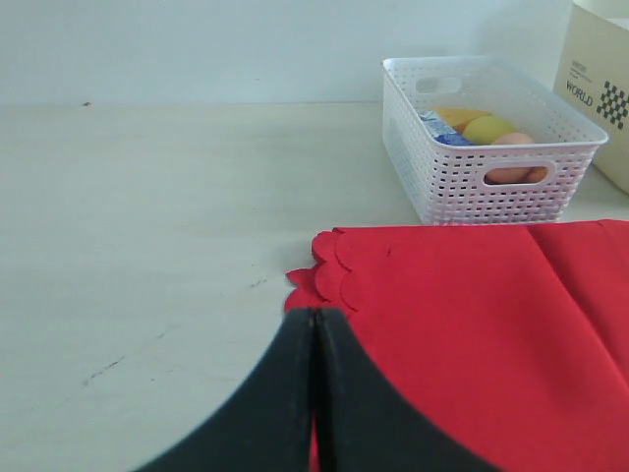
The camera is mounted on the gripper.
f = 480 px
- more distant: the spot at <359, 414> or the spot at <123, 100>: the spot at <123, 100>
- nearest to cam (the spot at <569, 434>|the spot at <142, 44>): the spot at <569, 434>
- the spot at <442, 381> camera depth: 302 mm
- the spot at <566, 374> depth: 306 mm
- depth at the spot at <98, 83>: 636 mm
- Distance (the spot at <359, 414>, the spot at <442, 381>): 252 mm
